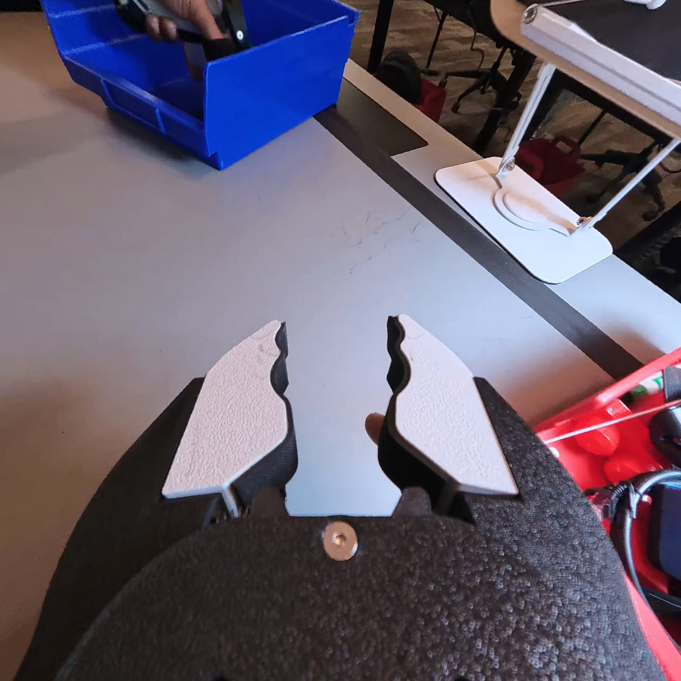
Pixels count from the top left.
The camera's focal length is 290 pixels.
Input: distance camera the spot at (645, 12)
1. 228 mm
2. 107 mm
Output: 1
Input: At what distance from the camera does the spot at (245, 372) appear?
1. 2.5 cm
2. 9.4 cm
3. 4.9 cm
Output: 2
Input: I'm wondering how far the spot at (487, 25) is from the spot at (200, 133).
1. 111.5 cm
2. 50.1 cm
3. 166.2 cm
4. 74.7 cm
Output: 3
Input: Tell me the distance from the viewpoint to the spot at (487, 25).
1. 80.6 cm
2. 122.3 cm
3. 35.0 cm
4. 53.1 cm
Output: 2
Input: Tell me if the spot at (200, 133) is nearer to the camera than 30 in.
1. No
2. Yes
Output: 2
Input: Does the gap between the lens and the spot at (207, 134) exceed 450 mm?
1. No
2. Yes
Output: 1
